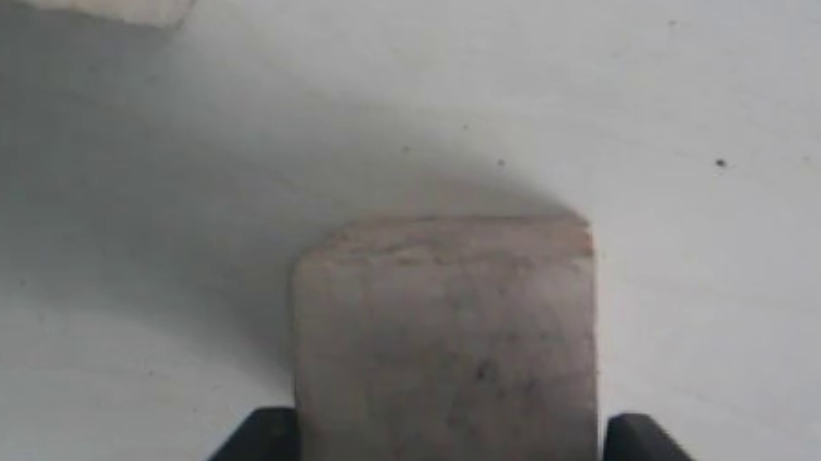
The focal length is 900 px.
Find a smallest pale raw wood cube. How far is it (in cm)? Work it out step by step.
Pixel: (447, 344)
Edge pixels: (299, 397), (595, 390)
Apparent size = √((595 - 299)² + (397 - 390)²) = 296 px
Actual size ≈ 3.6 cm
Depth = focal length × actual size / apparent size = 900 × 3.6 / 296 = 10.9 cm
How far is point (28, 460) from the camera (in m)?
0.17
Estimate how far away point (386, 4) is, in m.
0.15
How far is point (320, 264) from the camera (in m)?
0.11
